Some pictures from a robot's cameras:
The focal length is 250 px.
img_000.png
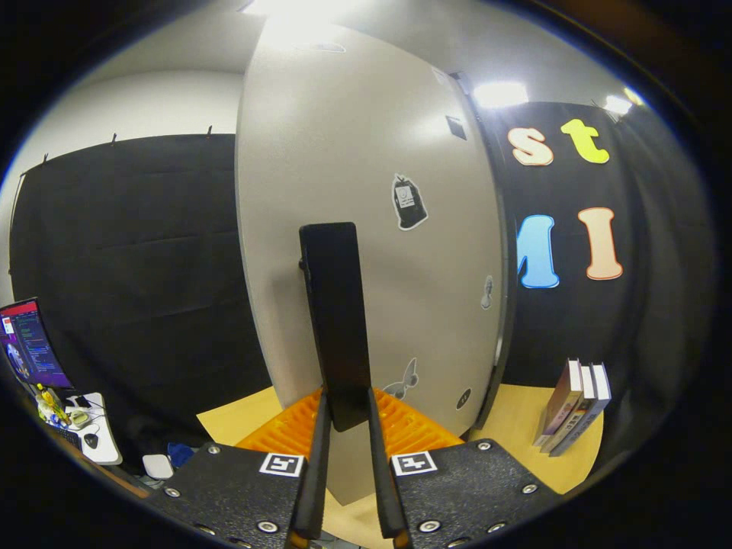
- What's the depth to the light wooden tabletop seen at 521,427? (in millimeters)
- 447 millimetres
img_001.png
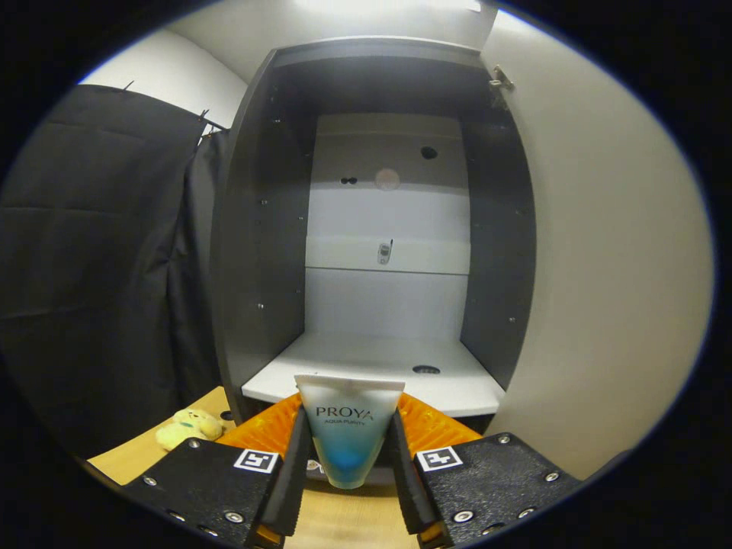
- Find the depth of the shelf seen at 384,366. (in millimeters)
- 362 millimetres
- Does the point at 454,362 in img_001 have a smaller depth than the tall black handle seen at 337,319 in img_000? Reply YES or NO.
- NO
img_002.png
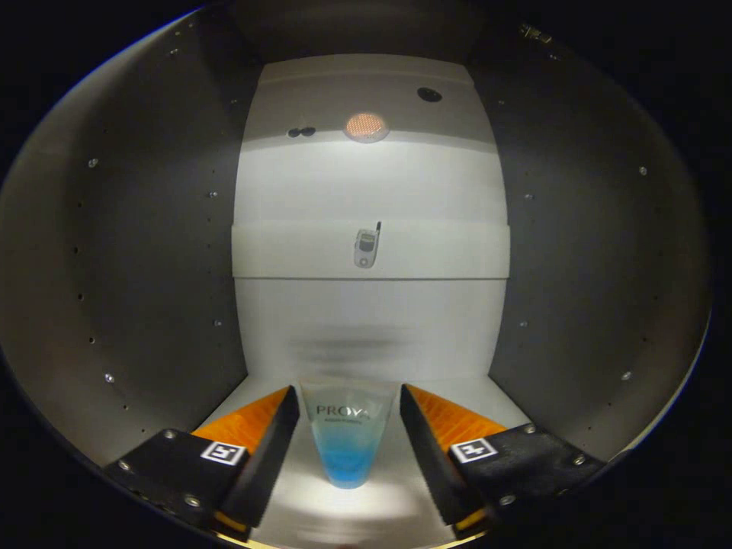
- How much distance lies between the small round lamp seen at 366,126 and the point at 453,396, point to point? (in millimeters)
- 391 millimetres
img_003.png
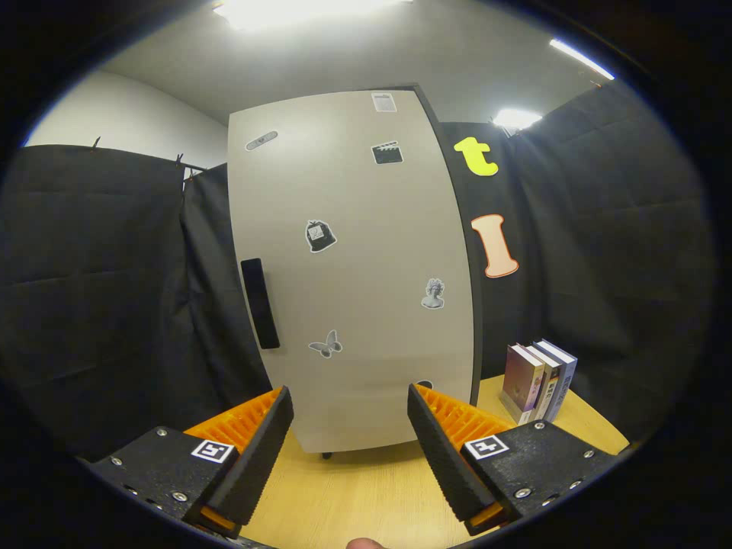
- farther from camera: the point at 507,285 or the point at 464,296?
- the point at 507,285
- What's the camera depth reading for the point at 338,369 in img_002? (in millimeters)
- 280 millimetres
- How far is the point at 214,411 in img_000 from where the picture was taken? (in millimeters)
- 557 millimetres
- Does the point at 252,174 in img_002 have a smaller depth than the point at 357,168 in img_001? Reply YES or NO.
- YES
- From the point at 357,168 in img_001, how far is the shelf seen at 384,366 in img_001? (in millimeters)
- 449 millimetres
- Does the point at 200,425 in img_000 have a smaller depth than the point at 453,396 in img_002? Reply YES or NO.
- NO
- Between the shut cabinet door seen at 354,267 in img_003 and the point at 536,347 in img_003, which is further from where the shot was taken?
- the point at 536,347 in img_003
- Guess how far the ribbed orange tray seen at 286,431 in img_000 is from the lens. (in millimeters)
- 88 millimetres
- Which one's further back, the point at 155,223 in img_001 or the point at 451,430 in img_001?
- the point at 155,223 in img_001
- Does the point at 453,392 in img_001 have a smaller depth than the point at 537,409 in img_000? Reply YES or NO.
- YES
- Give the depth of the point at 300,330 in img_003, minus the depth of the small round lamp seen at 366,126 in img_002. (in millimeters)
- 66 millimetres
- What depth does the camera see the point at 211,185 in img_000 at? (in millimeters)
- 900 millimetres
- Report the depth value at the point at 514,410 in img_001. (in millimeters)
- 197 millimetres
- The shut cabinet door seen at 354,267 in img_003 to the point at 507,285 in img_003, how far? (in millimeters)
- 875 millimetres
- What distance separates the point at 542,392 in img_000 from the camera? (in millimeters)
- 565 millimetres
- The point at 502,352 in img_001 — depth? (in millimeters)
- 277 millimetres
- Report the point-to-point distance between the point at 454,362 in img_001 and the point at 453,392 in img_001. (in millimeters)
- 101 millimetres
